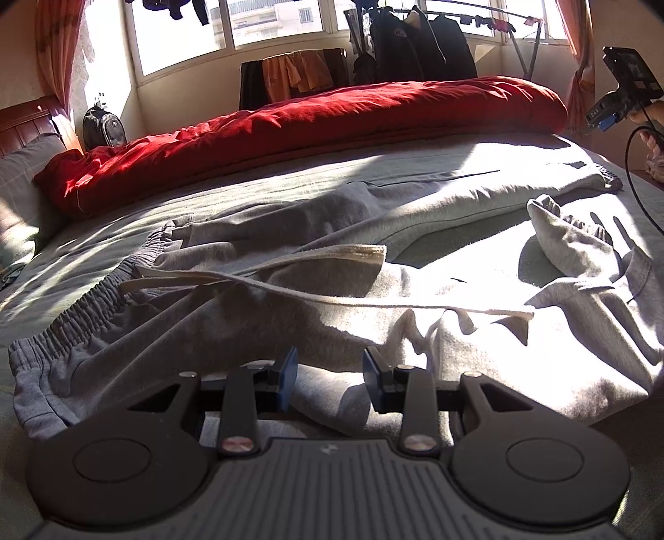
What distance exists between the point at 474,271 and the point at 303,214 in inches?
8.00

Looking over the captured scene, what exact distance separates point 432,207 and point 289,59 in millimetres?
1627

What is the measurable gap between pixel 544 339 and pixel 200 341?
0.234 m

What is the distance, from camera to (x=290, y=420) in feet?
0.507

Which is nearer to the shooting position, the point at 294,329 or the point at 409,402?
the point at 409,402

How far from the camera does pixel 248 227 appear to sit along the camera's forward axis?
1.178ft

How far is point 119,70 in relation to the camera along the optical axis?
4.826 ft

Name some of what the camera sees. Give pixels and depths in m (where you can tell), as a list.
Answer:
- cream drawstring [316,295]
- red quilt [316,121]: 0.670 m

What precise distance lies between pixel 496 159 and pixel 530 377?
550 mm

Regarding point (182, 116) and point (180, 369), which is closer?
point (180, 369)

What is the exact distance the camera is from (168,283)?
0.270m

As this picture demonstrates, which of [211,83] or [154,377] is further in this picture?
[211,83]

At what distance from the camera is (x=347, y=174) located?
21.40 inches

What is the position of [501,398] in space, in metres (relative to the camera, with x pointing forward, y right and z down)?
(0.075, 0.050, 0.034)

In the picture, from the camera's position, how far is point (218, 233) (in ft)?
1.207

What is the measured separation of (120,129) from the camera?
4.341ft

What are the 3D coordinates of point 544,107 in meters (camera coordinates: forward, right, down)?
(0.698, 0.697, -0.557)

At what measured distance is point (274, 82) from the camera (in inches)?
58.06
